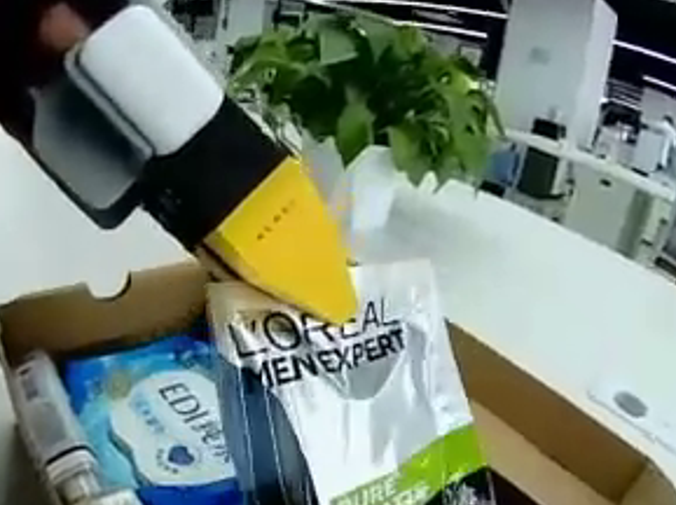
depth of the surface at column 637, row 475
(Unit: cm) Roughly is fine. 26
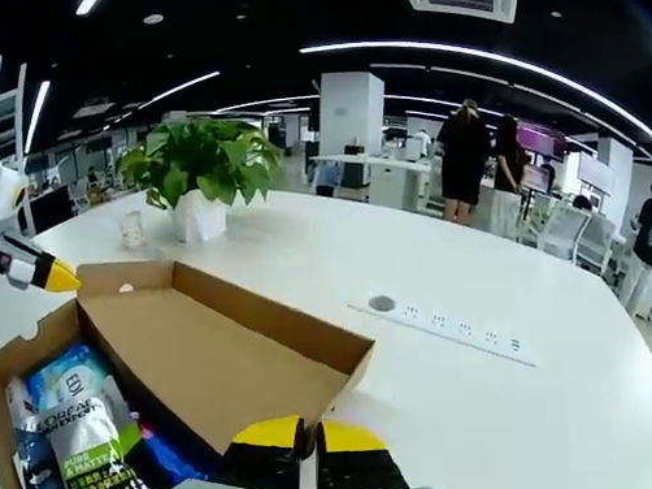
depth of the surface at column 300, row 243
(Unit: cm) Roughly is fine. 60
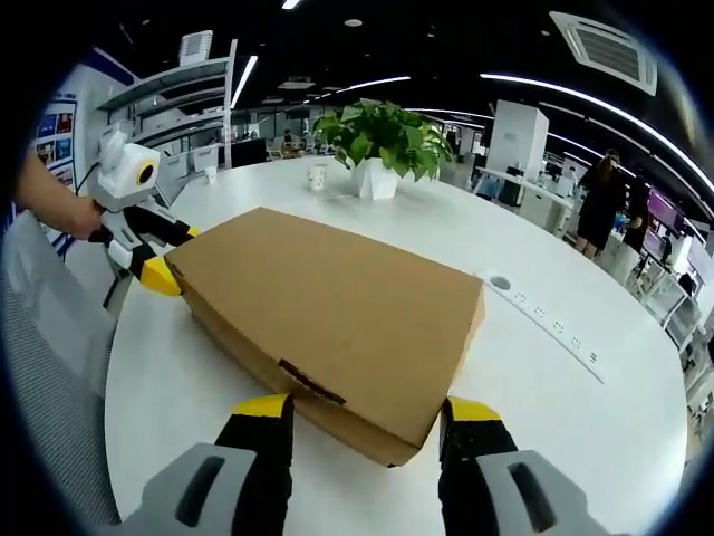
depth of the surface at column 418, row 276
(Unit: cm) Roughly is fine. 17
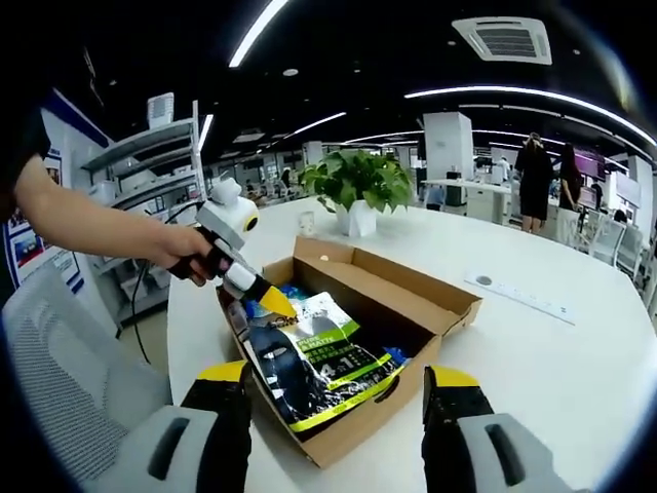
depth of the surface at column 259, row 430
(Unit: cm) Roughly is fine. 18
